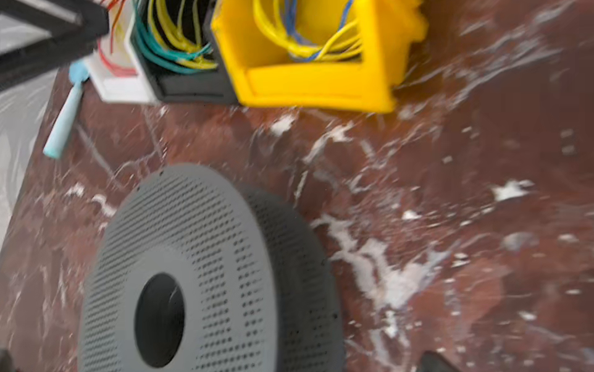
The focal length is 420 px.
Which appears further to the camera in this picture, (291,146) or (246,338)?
(291,146)

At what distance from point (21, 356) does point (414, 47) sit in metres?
0.568

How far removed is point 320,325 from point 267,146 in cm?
13.1

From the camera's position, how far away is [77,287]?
46.7 centimetres

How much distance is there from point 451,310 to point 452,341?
0.045 ft

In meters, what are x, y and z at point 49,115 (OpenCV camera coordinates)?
(-0.427, -0.111, 0.643)

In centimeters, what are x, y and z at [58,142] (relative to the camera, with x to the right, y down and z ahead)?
(-34.4, -5.6, 54.3)

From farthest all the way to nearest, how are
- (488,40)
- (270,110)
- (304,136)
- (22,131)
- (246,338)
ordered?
(22,131)
(270,110)
(304,136)
(488,40)
(246,338)

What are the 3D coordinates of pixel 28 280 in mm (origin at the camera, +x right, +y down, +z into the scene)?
(-385, 128, 550)

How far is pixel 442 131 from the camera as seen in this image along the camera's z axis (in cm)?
26.6

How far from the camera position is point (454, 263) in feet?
0.820

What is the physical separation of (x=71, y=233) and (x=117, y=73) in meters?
0.211

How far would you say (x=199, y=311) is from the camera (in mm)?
255

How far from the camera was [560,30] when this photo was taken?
243 mm

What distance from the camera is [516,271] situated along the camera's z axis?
23.4cm

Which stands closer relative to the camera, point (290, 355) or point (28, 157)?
point (290, 355)

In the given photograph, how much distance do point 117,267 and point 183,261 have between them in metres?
0.078

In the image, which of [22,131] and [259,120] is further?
[22,131]

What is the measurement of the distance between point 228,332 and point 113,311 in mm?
120

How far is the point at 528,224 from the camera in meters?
0.235

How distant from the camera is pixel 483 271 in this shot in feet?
0.794

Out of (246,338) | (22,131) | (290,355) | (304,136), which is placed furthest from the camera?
(22,131)

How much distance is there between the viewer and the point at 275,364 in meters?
0.218
